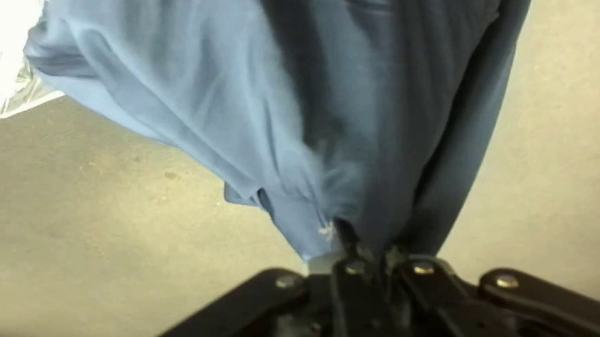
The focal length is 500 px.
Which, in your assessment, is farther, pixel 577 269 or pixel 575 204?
pixel 577 269

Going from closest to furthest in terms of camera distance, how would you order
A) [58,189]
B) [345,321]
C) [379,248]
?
[345,321], [379,248], [58,189]

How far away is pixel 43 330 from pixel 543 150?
9.980 ft

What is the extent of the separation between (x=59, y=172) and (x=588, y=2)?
80.37 inches

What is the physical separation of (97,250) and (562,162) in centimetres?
217.2

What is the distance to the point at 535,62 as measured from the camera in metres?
1.724

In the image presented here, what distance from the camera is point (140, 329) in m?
3.089

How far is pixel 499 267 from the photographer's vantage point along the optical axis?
2.572 m

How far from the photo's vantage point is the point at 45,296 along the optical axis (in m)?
2.828

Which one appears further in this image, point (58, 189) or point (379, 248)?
point (58, 189)

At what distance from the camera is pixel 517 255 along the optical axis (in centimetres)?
250.2

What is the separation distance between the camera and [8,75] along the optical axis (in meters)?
1.240

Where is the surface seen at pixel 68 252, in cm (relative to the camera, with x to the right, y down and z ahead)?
(-120.8, 44.1, 252.6)

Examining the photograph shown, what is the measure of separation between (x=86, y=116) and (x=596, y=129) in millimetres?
1912

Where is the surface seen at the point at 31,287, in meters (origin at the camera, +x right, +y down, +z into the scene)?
(-1.544, 0.684, 2.758)

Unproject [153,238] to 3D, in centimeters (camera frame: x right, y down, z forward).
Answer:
(-73.3, 34.9, 244.3)

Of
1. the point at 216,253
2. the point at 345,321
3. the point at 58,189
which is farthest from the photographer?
the point at 216,253

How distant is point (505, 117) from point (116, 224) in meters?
1.763

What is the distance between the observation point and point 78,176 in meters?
2.127

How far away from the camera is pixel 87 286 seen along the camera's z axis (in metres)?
2.745

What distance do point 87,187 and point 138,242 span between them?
16.88 inches

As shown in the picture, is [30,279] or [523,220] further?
[30,279]

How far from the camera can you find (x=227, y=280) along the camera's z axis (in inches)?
106.19
